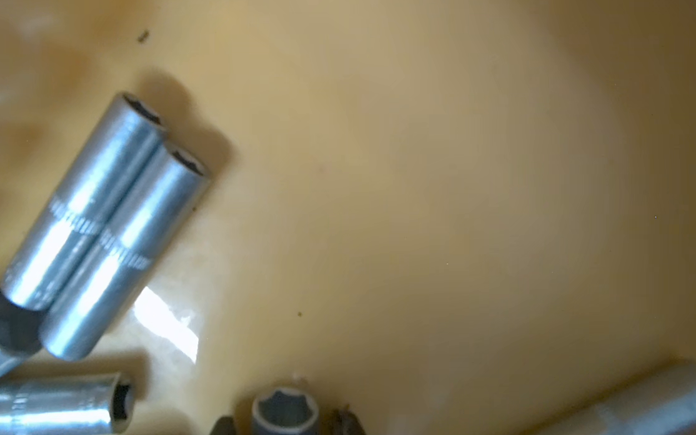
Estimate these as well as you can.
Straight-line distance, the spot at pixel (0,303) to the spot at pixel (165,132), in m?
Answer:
Best guess: 0.049m.
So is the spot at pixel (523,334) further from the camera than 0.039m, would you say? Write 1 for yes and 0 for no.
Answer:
1
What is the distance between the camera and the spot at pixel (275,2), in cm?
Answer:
I'd estimate 7.7cm.
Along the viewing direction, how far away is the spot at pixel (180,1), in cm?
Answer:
The depth is 7.6cm.
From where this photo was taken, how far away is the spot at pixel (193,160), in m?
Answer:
It's roughly 0.081m from the lens.
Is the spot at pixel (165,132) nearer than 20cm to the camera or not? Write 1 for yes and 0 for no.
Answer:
1
